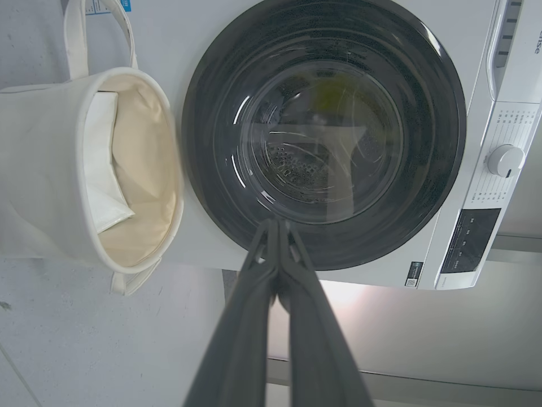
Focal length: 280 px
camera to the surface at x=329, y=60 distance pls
449 millimetres.
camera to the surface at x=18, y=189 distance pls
350 millimetres.
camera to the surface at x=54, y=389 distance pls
547 millimetres.
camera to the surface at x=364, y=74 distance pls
446 millimetres.
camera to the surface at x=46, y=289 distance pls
521 millimetres.
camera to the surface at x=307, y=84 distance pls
485 millimetres.
